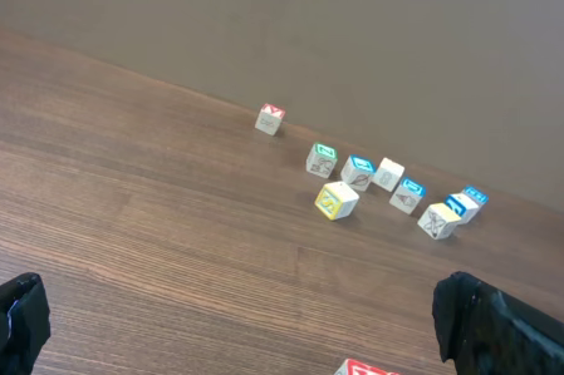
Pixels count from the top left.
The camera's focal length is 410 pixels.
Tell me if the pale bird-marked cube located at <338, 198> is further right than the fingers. yes
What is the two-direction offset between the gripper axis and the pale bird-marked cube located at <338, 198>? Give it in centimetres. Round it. right by 9cm, down by 17cm
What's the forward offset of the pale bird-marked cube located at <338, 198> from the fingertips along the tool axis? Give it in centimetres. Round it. 30cm
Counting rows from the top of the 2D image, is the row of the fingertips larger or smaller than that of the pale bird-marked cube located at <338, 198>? larger
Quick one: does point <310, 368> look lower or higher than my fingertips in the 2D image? lower
